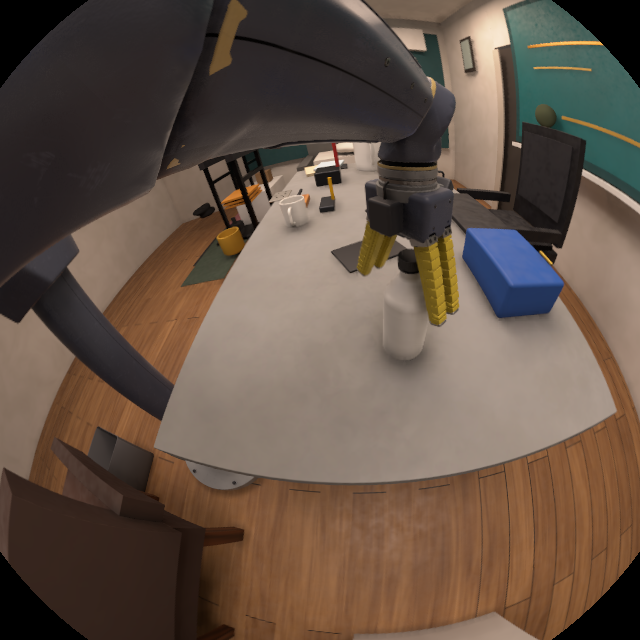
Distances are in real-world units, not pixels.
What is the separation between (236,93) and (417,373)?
1.270 ft

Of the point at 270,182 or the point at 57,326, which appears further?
the point at 270,182

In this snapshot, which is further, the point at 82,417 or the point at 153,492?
the point at 82,417

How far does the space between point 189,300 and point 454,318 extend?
7.300 ft

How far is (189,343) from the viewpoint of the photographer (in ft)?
5.338

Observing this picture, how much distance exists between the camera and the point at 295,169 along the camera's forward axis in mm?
3500

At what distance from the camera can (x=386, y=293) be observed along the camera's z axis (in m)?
0.308

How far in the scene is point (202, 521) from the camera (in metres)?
0.762

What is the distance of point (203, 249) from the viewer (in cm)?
283.1

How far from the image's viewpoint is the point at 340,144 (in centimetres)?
231.1

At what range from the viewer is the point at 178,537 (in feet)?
1.158

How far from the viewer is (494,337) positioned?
0.357 meters

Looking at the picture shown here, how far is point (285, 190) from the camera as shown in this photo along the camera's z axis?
1230mm

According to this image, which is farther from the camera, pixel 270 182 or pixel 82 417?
pixel 270 182

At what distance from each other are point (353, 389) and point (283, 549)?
0.936m

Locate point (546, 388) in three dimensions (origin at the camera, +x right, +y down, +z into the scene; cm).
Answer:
(38.5, 11.6, 26.2)

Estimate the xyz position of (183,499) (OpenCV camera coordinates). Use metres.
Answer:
(-0.709, 0.932, 0.843)

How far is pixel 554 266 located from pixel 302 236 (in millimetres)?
2369

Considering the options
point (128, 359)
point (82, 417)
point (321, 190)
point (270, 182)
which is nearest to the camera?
point (128, 359)

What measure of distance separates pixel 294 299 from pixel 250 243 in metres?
0.395

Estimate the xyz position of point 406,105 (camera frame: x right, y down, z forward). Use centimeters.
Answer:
(4.3, -10.5, 7.8)

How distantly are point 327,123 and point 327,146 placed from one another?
3.706m

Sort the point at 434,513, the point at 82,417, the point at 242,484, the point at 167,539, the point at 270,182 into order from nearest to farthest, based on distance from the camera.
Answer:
the point at 167,539, the point at 434,513, the point at 242,484, the point at 82,417, the point at 270,182
